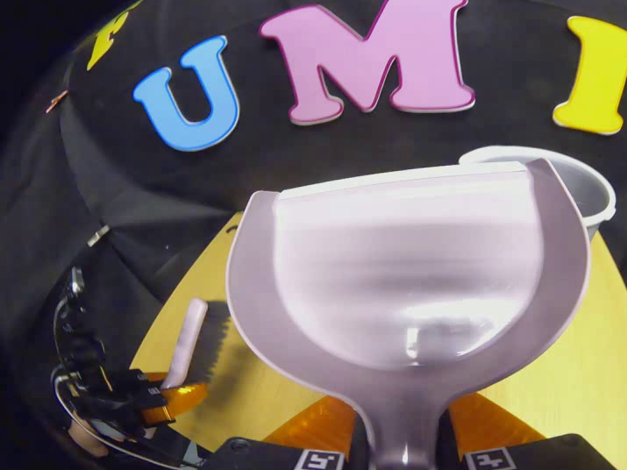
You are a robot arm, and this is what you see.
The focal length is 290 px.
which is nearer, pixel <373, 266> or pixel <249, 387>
Pixel <373, 266>.
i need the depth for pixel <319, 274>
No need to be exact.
0.18 meters.
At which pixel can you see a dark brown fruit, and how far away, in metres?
I can't see the dark brown fruit here.
